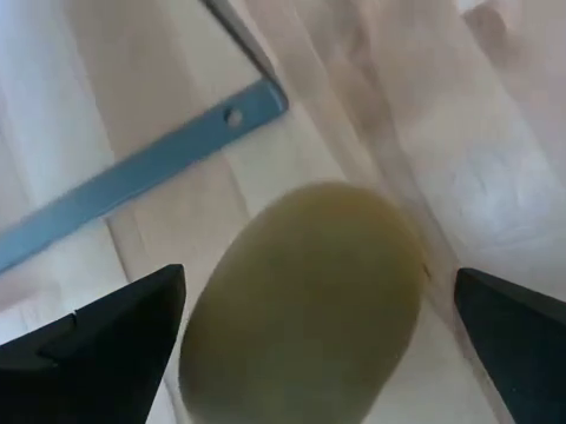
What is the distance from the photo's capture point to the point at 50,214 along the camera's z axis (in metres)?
0.157

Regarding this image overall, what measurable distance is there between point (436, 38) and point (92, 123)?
0.434 ft

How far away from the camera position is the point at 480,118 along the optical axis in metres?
0.112

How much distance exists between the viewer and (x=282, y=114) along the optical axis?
131mm

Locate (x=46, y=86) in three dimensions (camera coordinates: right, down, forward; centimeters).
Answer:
(-10.2, -5.4, 16.5)

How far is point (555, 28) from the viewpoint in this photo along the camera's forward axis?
0.108m

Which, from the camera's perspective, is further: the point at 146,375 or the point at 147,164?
the point at 147,164

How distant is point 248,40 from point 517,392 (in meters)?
0.132

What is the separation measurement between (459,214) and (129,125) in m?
0.124

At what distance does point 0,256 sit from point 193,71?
115mm

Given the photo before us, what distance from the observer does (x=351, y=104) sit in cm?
12.4

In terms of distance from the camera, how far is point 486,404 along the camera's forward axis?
0.105m

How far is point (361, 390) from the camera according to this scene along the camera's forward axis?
10.9cm

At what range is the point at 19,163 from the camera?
0.546ft

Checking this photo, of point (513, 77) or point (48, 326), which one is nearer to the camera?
point (48, 326)

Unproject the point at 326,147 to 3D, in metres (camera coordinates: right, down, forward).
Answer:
(0.014, -0.021, 0.125)

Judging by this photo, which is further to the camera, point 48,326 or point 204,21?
point 204,21

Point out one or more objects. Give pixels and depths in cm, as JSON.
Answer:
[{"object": "brown kiwi", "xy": [308, 307], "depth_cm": 10.5}]
